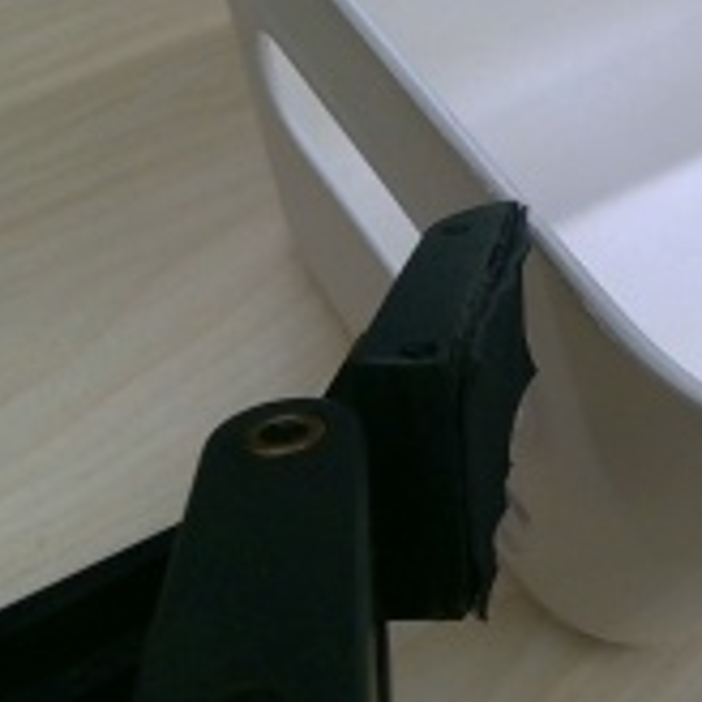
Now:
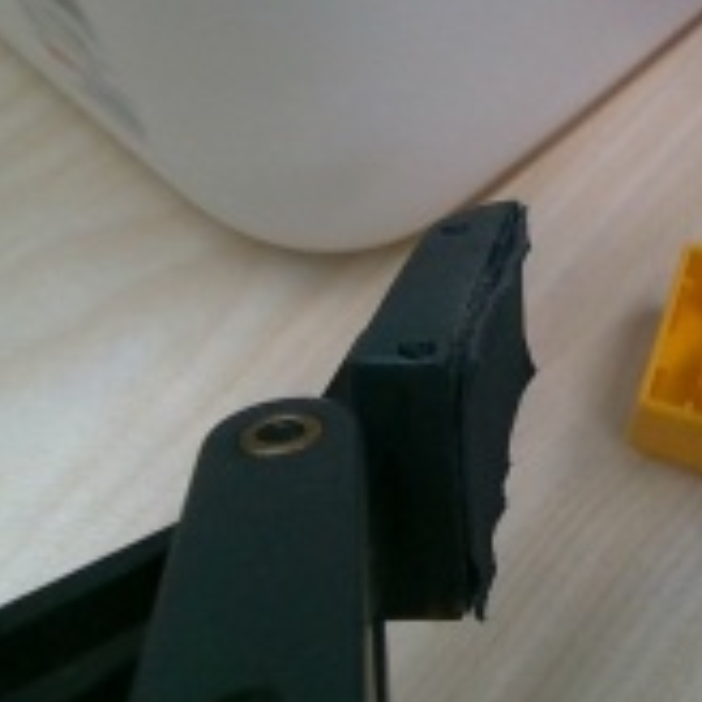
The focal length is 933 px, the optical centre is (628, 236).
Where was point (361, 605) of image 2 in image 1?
on the gripper
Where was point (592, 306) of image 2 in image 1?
out of view
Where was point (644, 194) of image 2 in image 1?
out of view
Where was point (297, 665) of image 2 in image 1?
on the gripper
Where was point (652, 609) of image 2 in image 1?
out of view
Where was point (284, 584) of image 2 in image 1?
on the gripper
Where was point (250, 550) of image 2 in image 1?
on the gripper
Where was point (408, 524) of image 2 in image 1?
on the gripper
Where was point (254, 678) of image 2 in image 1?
on the gripper
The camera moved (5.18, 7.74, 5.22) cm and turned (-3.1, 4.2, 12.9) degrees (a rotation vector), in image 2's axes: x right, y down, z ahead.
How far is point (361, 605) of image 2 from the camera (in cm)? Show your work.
Match in image 1: it moves with the camera, so can't triangulate
Depth by eye ≈ 5.4 cm
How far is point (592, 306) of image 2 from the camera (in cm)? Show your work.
Match in image 1: out of view, so can't triangulate
Depth by eye ≈ 17.8 cm
